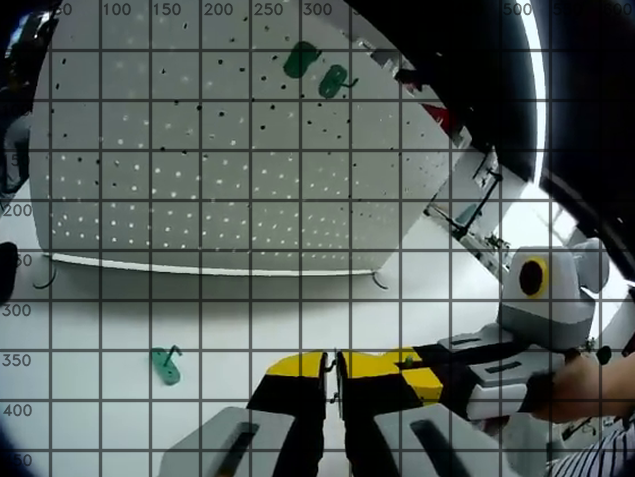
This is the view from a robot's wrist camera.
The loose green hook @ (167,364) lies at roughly 0.194 metres from the camera.
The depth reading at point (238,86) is 0.201 metres.
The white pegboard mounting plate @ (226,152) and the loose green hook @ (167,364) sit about 0.243 metres from each other.
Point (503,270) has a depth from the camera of 2.443 metres.
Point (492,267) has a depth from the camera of 2.729 metres.
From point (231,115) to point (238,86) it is 0.032 metres.
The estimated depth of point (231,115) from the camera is 0.219 metres.
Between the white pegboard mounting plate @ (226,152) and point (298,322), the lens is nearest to the white pegboard mounting plate @ (226,152).
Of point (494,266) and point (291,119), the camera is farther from point (494,266).
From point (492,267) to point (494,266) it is 0.039 metres.
